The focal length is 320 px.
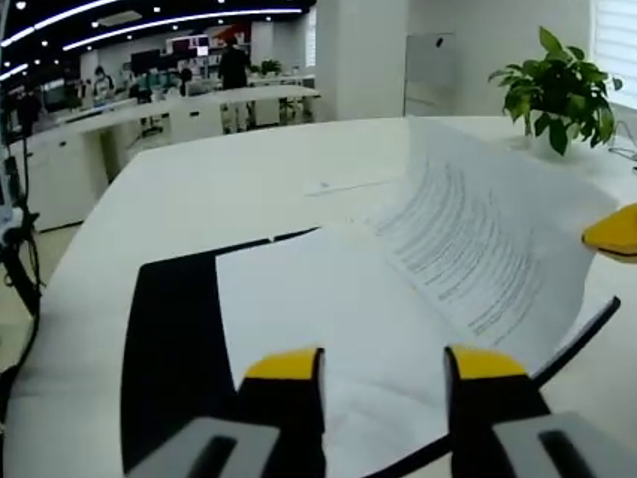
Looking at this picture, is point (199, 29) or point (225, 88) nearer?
point (225, 88)

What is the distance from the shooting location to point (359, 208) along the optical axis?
470 mm

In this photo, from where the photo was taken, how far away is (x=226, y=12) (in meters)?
5.254

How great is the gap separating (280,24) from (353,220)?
7.244m

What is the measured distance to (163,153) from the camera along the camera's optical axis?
0.868 m

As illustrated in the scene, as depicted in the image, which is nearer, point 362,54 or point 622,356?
point 622,356

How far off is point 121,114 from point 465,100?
334.6cm

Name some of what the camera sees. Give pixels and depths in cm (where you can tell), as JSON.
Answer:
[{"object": "folder", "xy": [172, 324], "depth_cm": 28.3}, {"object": "lifted page", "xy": [486, 235]}]

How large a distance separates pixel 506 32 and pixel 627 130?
1467mm

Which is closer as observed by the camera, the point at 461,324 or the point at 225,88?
the point at 461,324

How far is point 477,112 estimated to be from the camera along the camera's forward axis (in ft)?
8.701

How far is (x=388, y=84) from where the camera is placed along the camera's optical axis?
2.743 meters

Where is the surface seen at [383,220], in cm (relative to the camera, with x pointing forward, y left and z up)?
(41.2, -8.6, 2.5)

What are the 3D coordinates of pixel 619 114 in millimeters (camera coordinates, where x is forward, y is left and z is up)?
(1316, -2099, 851)

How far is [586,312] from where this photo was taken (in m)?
0.216

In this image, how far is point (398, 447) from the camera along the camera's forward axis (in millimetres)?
166

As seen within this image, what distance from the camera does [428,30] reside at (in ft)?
9.636

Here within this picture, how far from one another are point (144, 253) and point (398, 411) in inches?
14.66
